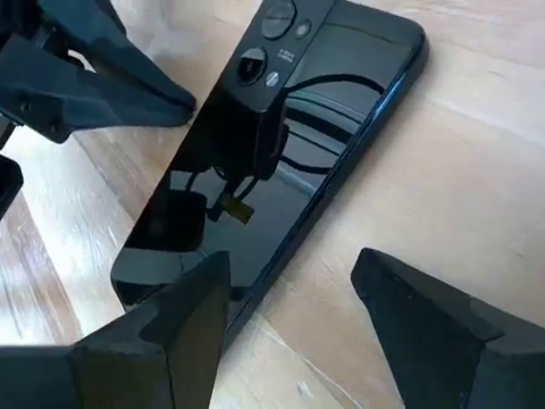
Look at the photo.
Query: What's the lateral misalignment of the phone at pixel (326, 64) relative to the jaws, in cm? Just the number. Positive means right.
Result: 1.0
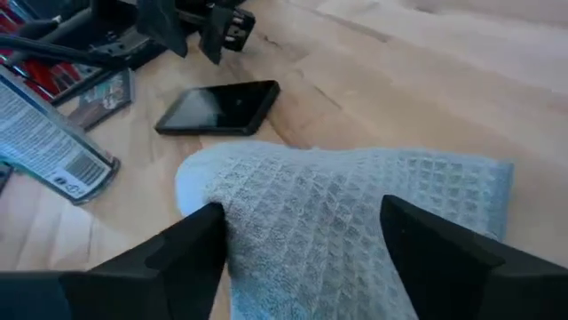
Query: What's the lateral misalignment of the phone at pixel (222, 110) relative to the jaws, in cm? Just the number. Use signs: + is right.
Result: -7.5
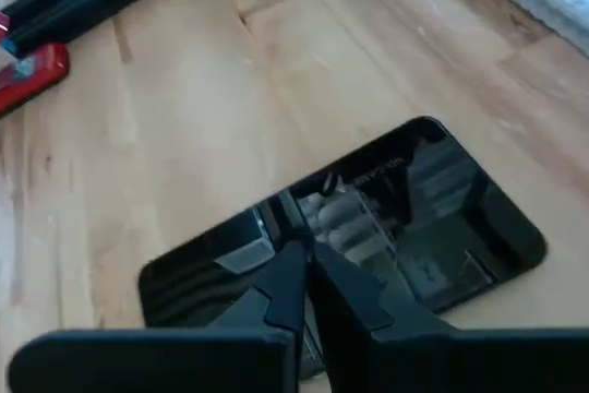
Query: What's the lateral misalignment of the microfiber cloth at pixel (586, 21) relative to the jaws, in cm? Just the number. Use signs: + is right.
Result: 12.7
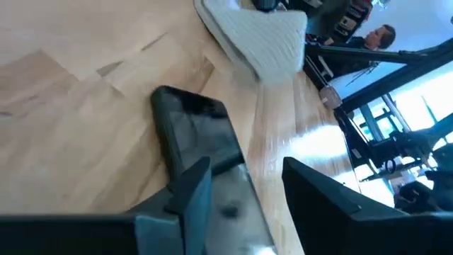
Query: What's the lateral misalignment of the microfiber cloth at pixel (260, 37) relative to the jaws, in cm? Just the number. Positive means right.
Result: 2.8
